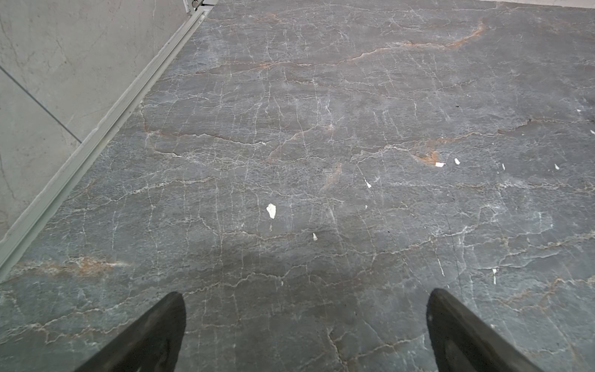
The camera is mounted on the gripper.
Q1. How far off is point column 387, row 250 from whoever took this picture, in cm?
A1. 15 cm

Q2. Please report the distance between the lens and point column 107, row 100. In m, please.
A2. 0.29 m

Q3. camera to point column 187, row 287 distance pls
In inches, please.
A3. 6 in

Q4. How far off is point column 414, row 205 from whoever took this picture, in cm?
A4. 17 cm

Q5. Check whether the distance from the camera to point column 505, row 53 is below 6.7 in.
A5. no

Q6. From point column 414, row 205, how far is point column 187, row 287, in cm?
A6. 15 cm

